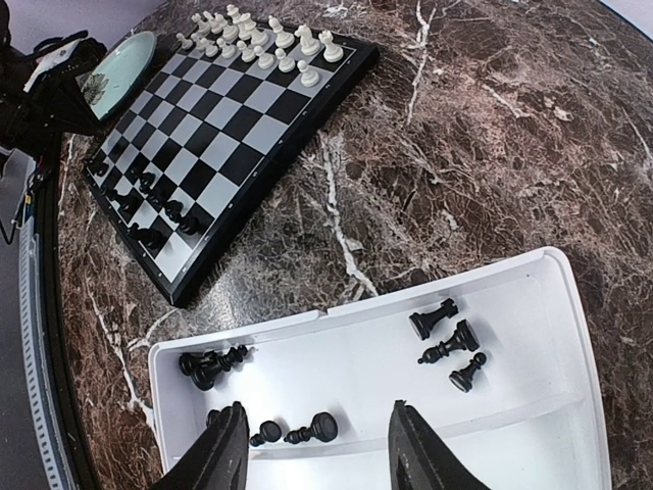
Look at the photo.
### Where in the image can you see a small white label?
I don't see a small white label.

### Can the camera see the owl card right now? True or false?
false

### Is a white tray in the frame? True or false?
true

